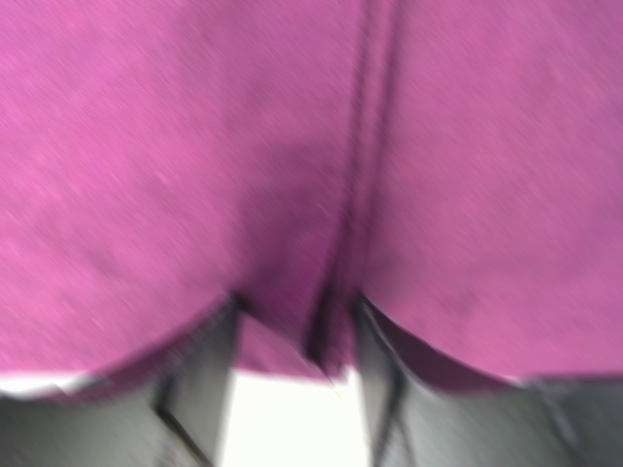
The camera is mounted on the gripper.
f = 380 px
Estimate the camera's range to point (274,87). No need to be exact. 10 cm
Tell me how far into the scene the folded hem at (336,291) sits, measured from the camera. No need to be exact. 13 cm
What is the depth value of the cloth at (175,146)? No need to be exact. 10 cm
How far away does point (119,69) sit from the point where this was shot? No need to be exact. 9 cm
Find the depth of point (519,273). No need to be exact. 13 cm
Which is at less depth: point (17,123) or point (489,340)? Point (17,123)
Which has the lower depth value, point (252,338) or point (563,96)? Point (563,96)
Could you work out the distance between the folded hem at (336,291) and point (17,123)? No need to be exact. 11 cm
